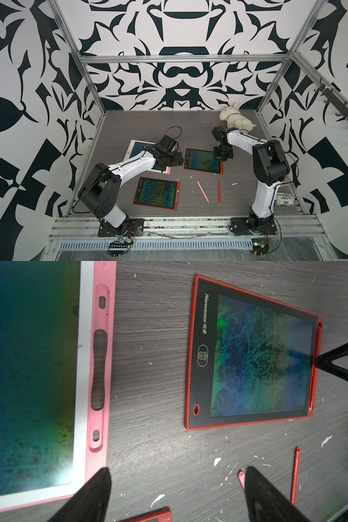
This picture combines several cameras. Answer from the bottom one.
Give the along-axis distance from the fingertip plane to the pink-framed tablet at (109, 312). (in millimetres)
I'd say 82 millimetres.

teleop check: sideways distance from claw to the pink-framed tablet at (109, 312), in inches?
Should be 1.9 inches left.

